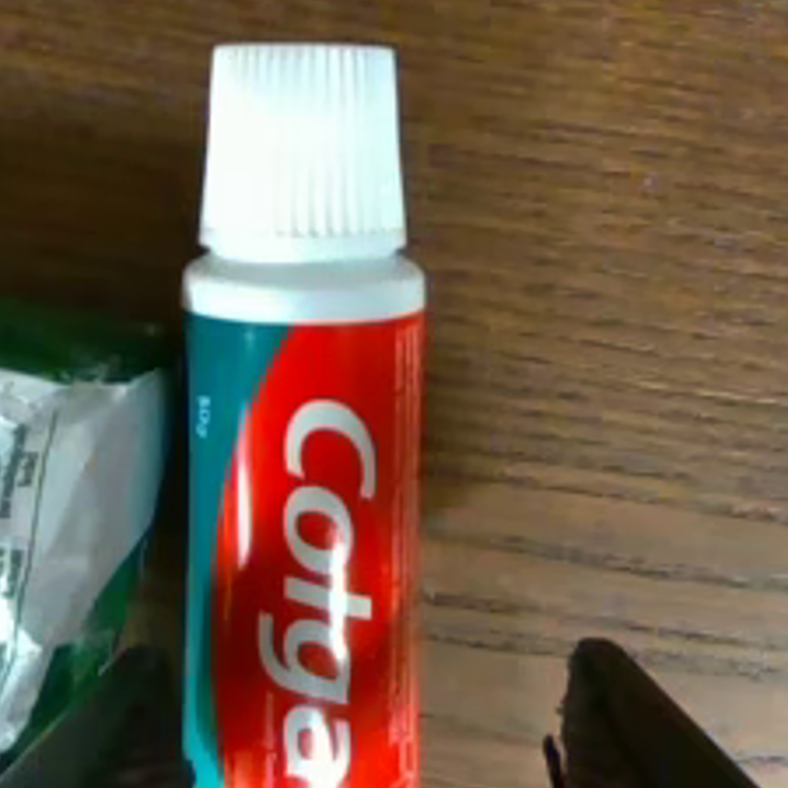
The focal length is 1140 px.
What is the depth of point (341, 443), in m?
0.093
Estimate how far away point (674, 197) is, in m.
0.113
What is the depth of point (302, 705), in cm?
9.4
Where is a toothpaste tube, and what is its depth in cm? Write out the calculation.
Location: (302, 285)
Opposite edges: (194, 486), (415, 486)
Size in the image = 415 - 194 = 221 px
Real size ≈ 1.8 cm
Depth = focal length · real size / size in the image = 1140 · 1.8 / 221 = 9.3 cm
